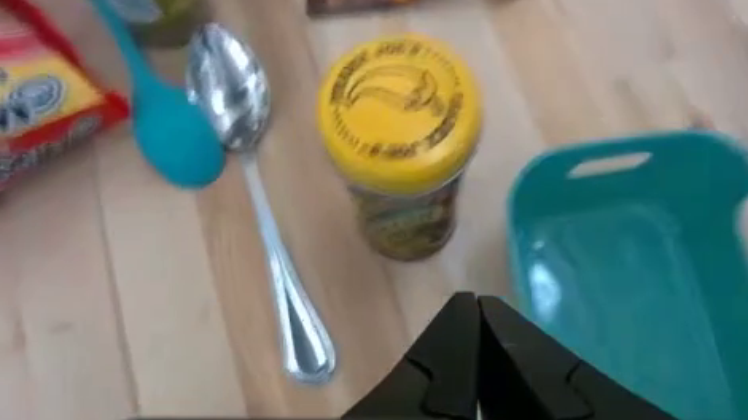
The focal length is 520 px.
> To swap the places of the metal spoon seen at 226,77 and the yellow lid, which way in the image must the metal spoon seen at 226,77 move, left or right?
right
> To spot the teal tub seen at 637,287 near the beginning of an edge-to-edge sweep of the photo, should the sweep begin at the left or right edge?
right
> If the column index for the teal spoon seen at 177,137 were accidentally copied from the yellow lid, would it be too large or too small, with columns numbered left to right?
too large
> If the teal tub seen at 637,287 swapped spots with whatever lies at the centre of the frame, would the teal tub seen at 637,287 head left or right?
left
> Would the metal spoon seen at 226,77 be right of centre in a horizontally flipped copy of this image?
yes
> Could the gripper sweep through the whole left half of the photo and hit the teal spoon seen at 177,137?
yes
